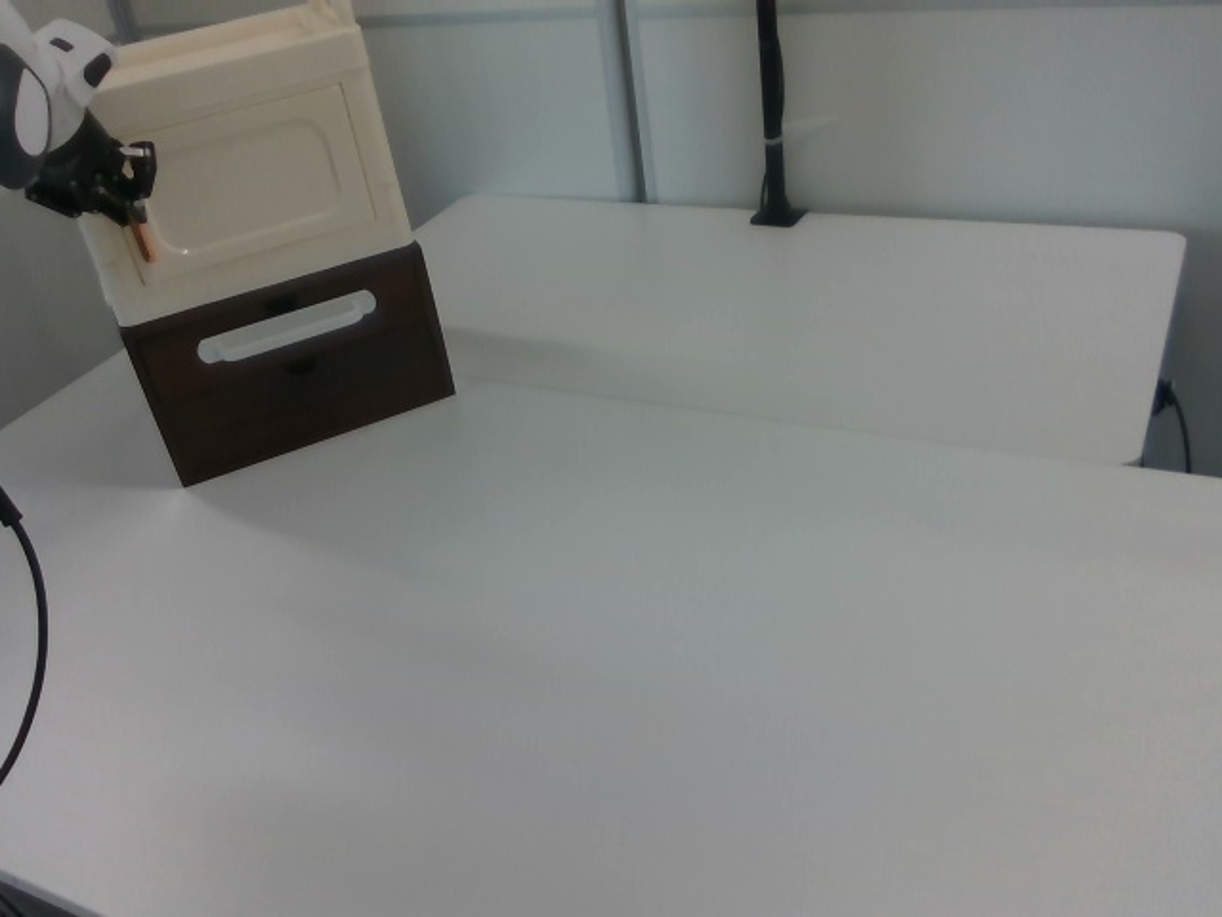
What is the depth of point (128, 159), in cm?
113.4
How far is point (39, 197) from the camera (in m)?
1.142
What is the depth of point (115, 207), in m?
1.208
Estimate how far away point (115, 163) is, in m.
1.124
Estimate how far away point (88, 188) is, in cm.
114.9
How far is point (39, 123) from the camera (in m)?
0.942
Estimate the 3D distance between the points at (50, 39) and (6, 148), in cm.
19.1
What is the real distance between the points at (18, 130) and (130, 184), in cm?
26.9
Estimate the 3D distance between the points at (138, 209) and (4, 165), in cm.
29.8
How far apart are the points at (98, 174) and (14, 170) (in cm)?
20.5
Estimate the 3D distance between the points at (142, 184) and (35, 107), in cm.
22.5
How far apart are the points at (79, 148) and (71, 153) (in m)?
0.009
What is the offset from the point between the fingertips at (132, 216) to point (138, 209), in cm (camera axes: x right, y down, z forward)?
1.5, -0.4, -2.1
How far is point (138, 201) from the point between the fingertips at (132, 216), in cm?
3.9
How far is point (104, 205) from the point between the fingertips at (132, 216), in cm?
4.9
